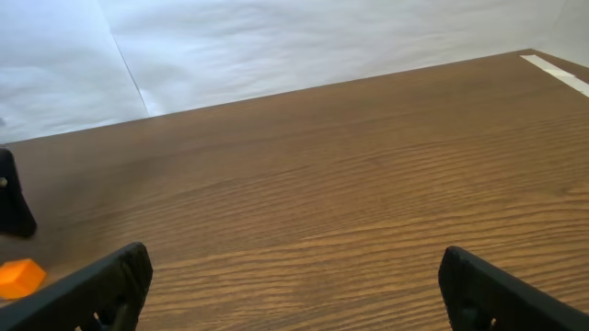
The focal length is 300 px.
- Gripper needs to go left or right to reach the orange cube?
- Left
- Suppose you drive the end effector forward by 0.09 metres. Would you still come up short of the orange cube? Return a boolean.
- True
